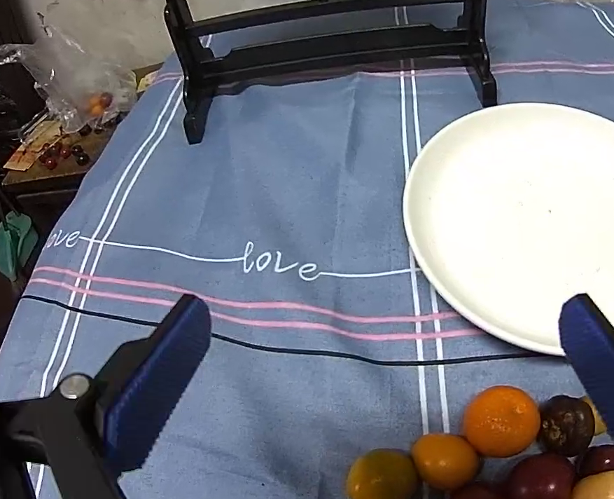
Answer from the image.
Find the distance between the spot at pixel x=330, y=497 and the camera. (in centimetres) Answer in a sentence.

The range from the camera to the spot at pixel x=330, y=497 is 23.6 centimetres.

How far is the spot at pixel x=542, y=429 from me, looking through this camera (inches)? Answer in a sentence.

From where the picture was taken, the spot at pixel x=542, y=429 is about 8.6 inches away.

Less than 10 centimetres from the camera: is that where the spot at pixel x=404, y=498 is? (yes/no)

No.

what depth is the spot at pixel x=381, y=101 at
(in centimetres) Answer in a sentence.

In this image, the depth of the spot at pixel x=381, y=101 is roughly 44.7 centimetres.

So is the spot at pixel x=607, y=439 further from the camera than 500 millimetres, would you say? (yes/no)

No.

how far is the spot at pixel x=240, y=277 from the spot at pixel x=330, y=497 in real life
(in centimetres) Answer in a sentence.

Between the spot at pixel x=330, y=497 and the spot at pixel x=240, y=277, the distance is 18.1 centimetres.

